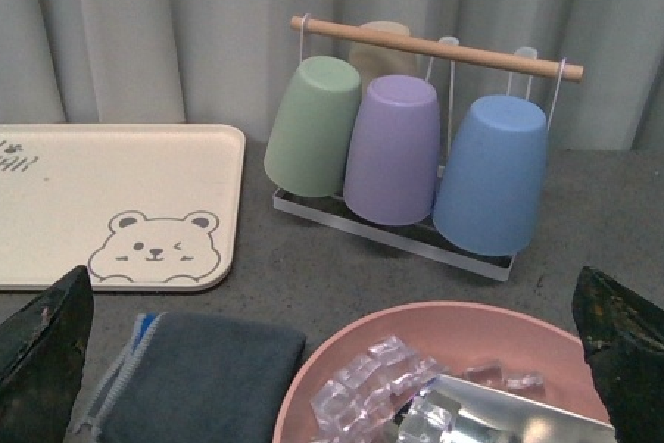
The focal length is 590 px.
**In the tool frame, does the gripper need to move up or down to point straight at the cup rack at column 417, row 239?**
down

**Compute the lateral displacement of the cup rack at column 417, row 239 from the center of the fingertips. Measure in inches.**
right by 4.7 inches

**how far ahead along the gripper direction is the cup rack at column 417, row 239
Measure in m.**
0.337 meters

